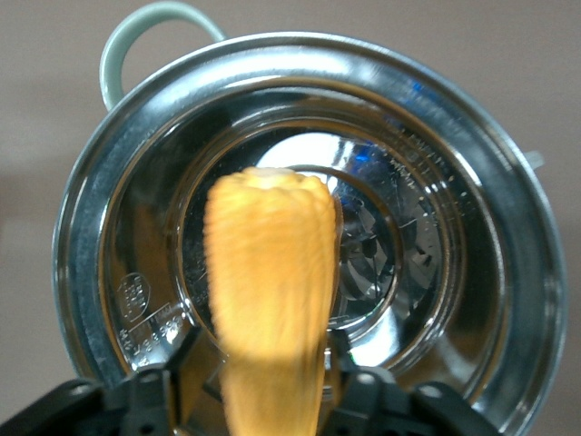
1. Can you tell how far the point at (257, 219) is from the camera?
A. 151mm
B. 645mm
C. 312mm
A.
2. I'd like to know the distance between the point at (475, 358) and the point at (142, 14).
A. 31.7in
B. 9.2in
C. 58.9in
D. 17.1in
B.
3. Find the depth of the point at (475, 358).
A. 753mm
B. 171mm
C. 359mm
B.
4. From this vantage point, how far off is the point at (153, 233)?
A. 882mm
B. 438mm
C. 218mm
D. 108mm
C.
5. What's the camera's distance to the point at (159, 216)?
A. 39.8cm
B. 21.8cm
B.
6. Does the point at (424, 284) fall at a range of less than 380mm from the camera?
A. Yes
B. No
A.
